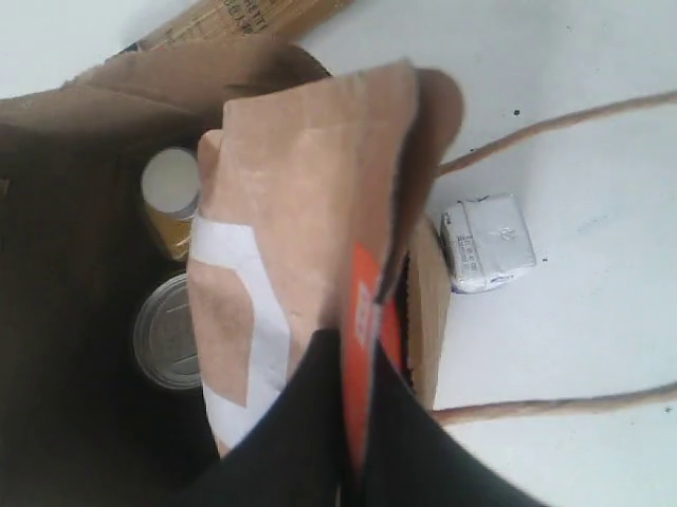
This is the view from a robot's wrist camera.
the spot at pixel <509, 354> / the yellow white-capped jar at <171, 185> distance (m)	0.25
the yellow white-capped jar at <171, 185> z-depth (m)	0.28
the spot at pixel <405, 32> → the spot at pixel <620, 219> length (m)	0.22
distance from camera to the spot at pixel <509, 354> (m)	0.37
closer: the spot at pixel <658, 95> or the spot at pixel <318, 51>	spot at pixel <658, 95>
